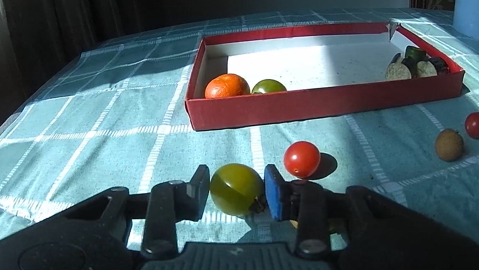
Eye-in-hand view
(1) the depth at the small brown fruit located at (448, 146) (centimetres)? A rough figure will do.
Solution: 15 centimetres
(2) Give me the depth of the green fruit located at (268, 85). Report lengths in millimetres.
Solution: 240 millimetres
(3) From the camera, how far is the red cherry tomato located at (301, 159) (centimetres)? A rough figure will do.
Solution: 17 centimetres
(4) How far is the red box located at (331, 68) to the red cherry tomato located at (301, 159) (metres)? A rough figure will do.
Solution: 0.19 metres
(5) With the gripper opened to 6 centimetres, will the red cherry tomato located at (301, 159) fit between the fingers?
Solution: yes
